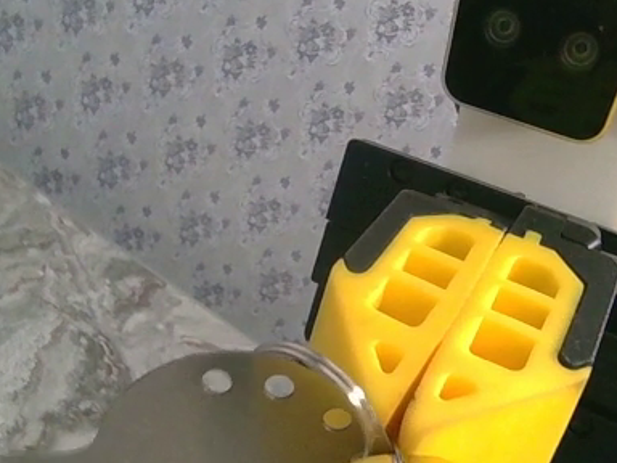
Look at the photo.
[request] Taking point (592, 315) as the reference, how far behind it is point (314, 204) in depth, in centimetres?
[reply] about 61.5 centimetres
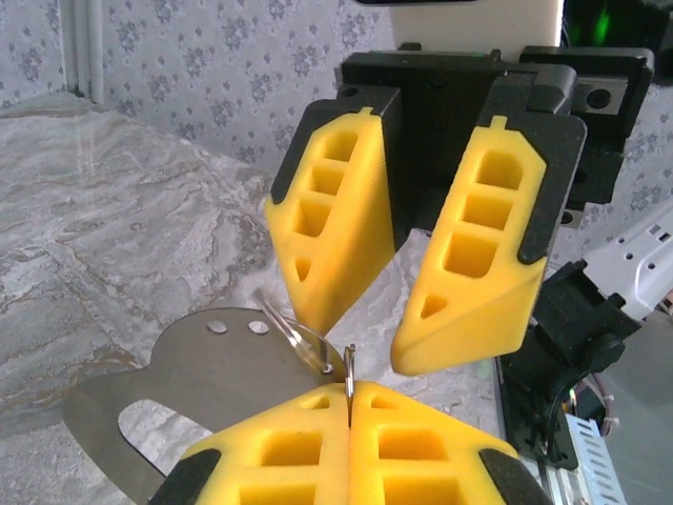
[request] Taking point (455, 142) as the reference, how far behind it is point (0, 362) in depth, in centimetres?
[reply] about 17.2 centimetres
